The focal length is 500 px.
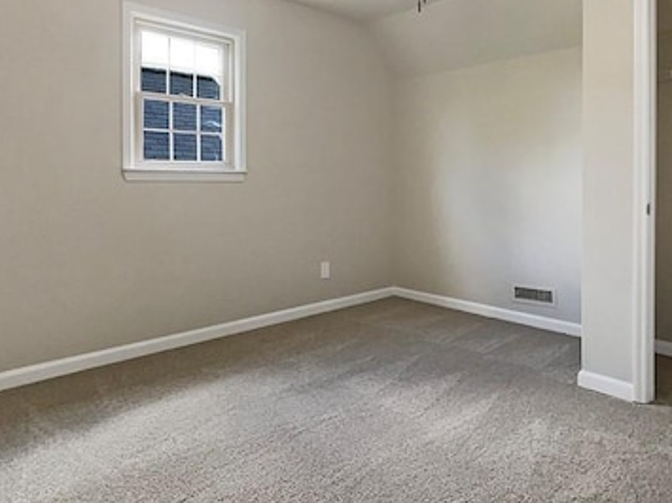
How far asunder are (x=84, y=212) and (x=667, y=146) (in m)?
3.78

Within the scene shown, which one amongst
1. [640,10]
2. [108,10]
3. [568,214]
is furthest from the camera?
[568,214]

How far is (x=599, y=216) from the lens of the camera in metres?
2.68

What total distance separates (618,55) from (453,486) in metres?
2.22

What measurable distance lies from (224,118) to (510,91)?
2.34m

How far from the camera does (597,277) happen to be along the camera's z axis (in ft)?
8.93

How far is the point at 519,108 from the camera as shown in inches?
155

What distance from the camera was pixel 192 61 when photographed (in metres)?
3.54

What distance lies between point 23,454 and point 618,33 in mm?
3421

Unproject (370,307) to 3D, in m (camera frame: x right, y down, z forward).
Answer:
(0.32, 0.47, 4.63)

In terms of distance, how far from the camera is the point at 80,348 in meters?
3.19

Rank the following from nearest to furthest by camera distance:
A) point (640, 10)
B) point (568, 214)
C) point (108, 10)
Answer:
1. point (640, 10)
2. point (108, 10)
3. point (568, 214)

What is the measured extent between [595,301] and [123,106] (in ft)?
10.1

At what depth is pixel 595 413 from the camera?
2523 mm

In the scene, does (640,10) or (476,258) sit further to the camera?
(476,258)

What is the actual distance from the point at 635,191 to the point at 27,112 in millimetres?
3348

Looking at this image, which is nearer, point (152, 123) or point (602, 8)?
point (602, 8)

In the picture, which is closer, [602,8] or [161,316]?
[602,8]

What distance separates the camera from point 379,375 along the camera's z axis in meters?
3.05

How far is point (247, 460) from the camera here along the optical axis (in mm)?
2188

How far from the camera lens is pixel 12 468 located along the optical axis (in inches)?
85.1

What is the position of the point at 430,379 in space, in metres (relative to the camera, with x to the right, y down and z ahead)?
(0.55, 0.71, 2.98)

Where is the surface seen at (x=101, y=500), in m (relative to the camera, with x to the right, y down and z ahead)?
(-0.83, 0.87, 1.95)
